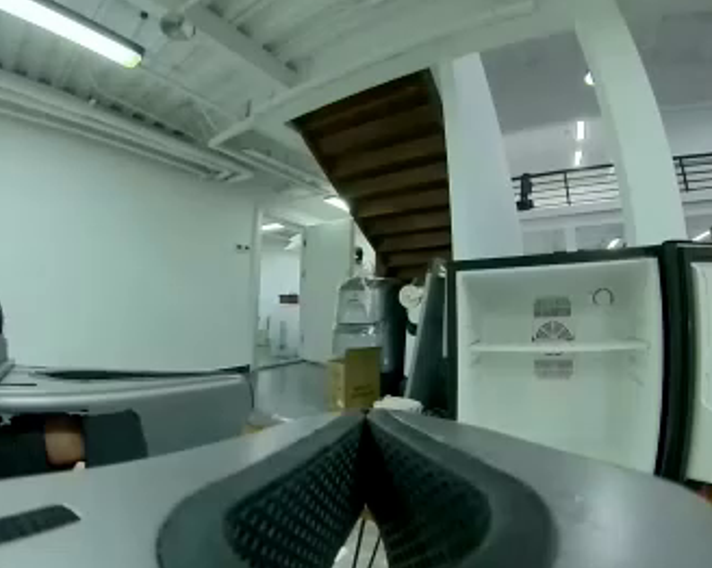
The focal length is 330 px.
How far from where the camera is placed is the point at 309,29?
2.297m

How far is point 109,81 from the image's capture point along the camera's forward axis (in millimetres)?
2669

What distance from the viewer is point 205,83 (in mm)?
2909

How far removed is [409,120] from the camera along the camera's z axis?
10.171ft

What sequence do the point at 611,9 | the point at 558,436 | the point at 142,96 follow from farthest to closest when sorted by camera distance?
the point at 142,96 > the point at 611,9 > the point at 558,436

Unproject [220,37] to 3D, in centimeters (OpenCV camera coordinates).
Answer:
(-110.9, -196.3, 211.6)

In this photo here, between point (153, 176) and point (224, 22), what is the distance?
238.5 centimetres

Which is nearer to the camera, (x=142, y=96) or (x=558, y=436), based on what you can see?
(x=558, y=436)

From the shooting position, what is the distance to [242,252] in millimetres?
4991

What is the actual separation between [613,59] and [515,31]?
31.53 inches

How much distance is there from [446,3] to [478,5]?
26.5 centimetres

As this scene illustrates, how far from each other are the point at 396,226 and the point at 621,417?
3.809m

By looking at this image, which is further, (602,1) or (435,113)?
(435,113)

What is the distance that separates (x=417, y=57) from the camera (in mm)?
2267

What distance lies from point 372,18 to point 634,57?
6.390ft

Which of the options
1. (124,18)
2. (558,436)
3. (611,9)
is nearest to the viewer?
(558,436)

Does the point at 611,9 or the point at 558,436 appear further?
the point at 611,9

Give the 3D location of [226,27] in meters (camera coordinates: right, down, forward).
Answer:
(-1.083, -2.103, 2.143)

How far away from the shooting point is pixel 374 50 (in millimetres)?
2294

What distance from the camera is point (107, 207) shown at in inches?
131.10

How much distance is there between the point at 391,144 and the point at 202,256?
9.905 feet

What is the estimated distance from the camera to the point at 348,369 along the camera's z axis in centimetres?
300.8

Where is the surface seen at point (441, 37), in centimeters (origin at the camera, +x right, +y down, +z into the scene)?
(65.7, -185.8, 205.4)
